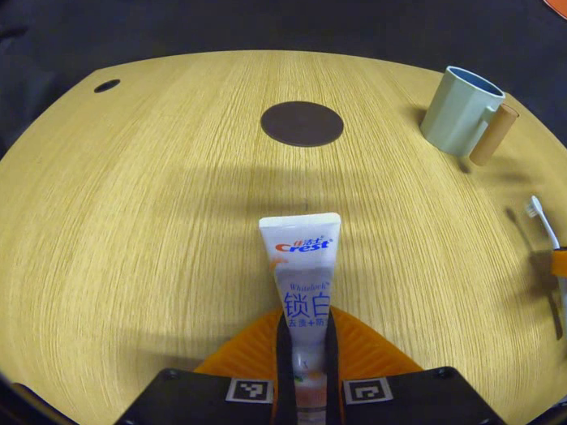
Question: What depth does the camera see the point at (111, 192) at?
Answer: about 0.216 metres

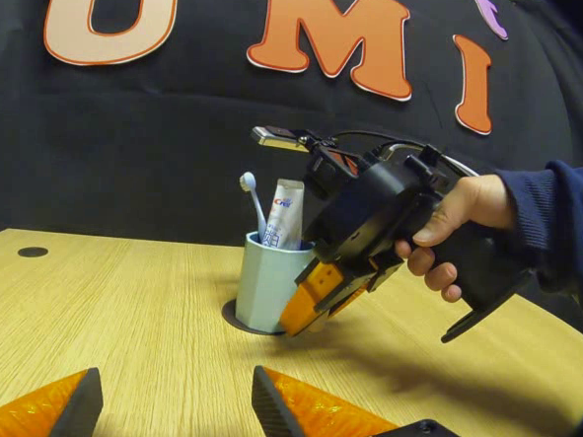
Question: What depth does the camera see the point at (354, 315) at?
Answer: about 0.437 metres

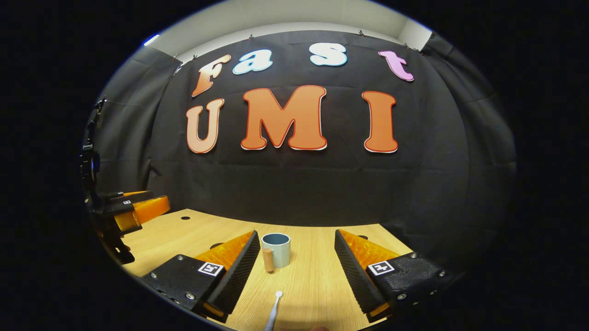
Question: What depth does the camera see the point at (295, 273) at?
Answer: about 0.279 metres

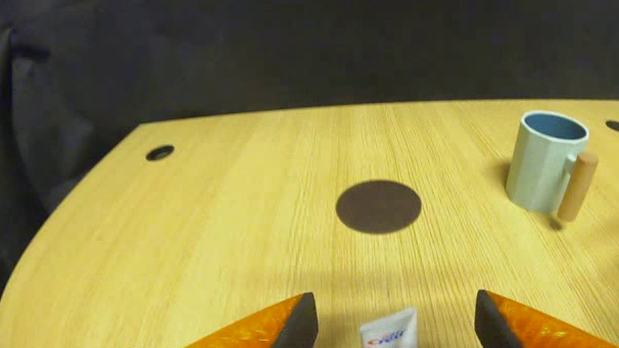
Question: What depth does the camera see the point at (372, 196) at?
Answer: about 0.325 metres

